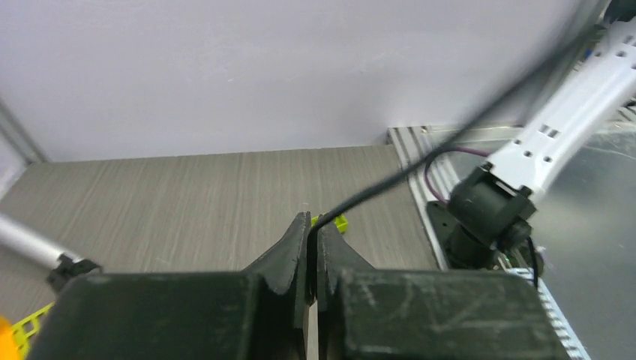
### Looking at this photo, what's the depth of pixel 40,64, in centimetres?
52.5 cm

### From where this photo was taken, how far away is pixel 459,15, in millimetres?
523 mm

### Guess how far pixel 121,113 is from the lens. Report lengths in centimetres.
59.2 cm

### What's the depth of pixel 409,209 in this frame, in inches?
20.7 in

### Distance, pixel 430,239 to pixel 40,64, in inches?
26.9 in

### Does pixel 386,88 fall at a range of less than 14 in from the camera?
no

